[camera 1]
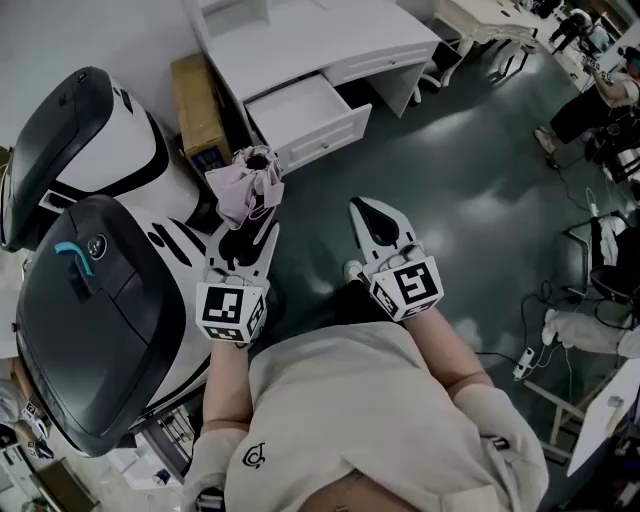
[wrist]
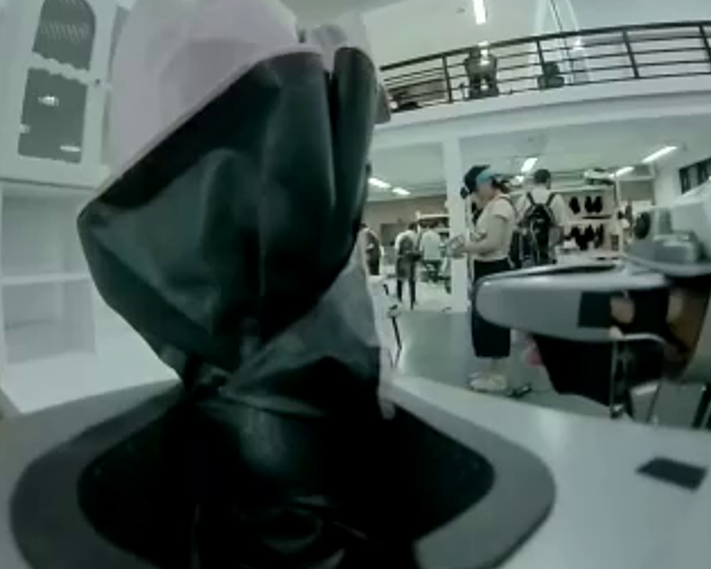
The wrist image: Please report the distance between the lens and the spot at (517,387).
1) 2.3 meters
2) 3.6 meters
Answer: 1) 2.3 meters
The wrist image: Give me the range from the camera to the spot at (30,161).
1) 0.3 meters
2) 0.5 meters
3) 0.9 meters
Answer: 2) 0.5 meters
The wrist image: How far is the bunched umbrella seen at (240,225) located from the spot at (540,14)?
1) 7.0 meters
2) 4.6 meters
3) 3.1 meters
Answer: 1) 7.0 meters
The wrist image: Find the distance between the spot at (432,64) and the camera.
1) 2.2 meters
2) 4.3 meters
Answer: 2) 4.3 meters
